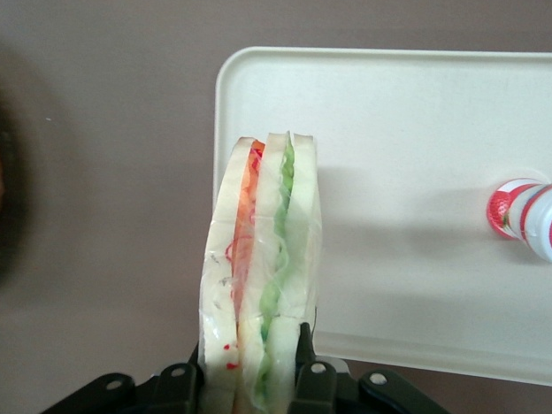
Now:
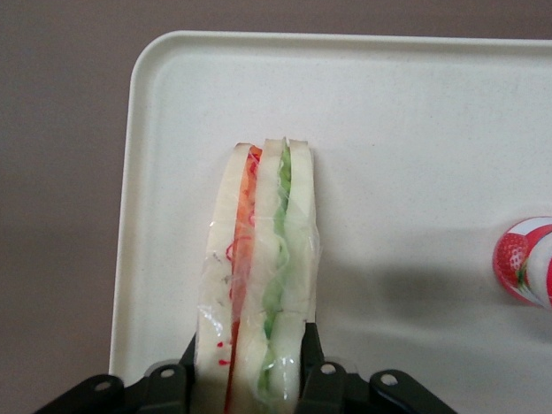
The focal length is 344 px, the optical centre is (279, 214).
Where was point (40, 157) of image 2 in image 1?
[140, 147]
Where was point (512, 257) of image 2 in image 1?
[500, 208]
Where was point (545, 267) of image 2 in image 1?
[519, 213]
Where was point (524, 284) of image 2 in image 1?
[507, 225]
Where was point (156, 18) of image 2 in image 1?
[229, 33]
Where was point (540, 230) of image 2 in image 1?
[519, 188]
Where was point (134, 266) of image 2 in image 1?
hidden
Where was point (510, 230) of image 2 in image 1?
[499, 188]
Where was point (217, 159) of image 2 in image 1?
hidden
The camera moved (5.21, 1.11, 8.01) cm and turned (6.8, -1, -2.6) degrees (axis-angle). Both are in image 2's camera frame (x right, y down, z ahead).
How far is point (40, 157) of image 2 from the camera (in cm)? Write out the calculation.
Match in image 1: (140, 147)
Lens distortion: small
Without the rotation = (140, 147) rotated by (-6.8, 1, 2.6) degrees = (151, 183)
Shift in x = 151 - 40 = 111 px
Pixels from centre = 151 - 279 = -128 px
Depth = (focal length * move right - pixels from centre * move ahead) / shift = (344 * 5.21 - (-128) * 8.01) / 111 = (1792.24 - (-1025.28)) / 111 = 2817.52 / 111 = 25.4 cm
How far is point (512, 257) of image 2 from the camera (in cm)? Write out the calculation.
Match in image 1: (500, 208)
Lens distortion: small
Without the rotation = (500, 208) rotated by (-6.8, 1, 2.6) degrees = (509, 259)
Shift in x = 509 - 512 = -3 px, too small to triangulate
Depth ~ 17.6 cm
